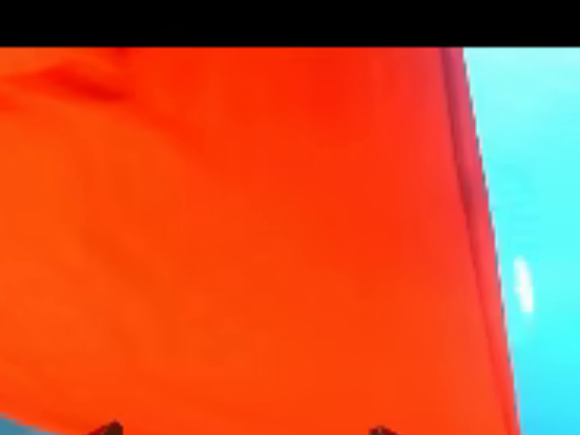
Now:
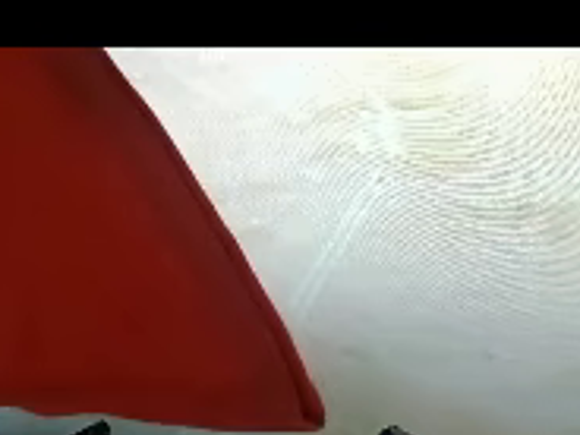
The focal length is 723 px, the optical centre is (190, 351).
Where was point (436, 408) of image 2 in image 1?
out of view
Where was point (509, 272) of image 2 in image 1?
out of view
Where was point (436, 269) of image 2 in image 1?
out of view
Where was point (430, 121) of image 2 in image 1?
out of view
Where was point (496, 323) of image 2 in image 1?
out of view
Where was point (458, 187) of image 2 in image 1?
out of view
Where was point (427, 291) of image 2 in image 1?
out of view
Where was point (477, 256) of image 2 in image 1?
out of view
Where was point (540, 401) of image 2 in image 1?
out of view
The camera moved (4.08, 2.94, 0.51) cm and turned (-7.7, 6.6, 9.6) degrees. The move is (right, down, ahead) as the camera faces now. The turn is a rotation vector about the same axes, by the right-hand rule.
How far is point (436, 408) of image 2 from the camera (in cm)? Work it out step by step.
In image 1: out of view, so can't triangulate
Depth ≈ 26.6 cm
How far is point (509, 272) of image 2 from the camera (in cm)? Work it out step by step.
In image 1: out of view, so can't triangulate
Depth ≈ 22.3 cm
